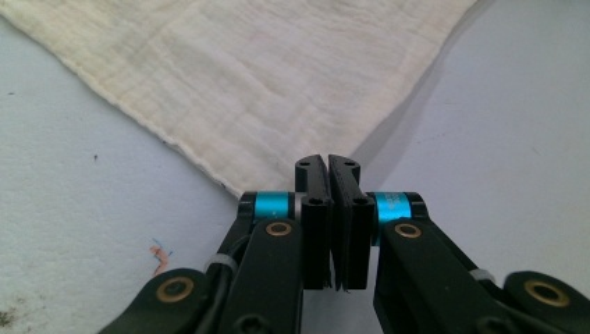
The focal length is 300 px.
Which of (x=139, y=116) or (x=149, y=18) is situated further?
(x=149, y=18)

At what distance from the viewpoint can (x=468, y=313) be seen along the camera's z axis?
0.05 metres

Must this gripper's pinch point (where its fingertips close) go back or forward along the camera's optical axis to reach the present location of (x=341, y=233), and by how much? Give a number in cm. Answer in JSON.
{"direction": "back", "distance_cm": 3.4}

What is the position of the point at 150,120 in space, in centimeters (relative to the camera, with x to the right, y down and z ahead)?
(-6.6, -2.1, 13.8)

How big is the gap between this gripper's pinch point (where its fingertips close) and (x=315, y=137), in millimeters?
32

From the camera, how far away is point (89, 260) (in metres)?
0.11

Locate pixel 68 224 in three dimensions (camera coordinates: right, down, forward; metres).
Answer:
(-0.086, 0.022, 0.113)

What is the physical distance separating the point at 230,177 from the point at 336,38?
10.2 cm

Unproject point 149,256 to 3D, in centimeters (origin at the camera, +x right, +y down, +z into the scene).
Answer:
(-5.3, 3.3, 10.9)

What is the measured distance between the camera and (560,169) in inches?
5.43

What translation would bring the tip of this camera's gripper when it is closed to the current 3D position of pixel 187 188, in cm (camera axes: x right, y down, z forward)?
(-5.4, 0.1, 0.9)

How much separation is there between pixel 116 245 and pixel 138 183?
0.084 ft

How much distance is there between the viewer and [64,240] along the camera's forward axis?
11.1 cm

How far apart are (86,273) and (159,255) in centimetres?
2.5

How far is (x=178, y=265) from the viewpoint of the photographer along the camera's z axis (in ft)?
0.36

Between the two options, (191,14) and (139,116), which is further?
(191,14)

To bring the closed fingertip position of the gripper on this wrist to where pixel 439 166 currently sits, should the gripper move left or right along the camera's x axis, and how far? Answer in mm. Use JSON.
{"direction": "right", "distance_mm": 55}

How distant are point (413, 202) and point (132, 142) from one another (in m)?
0.12

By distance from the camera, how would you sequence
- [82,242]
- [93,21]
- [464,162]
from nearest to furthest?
[82,242], [464,162], [93,21]

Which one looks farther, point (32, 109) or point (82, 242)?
point (32, 109)

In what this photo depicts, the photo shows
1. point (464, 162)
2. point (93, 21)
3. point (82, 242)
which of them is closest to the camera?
point (82, 242)

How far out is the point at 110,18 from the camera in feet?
0.55

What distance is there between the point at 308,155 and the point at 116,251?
0.08 m

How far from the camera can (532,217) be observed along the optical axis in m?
0.12

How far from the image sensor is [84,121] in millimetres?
136

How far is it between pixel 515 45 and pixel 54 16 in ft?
0.87

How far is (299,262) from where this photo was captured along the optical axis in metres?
0.06
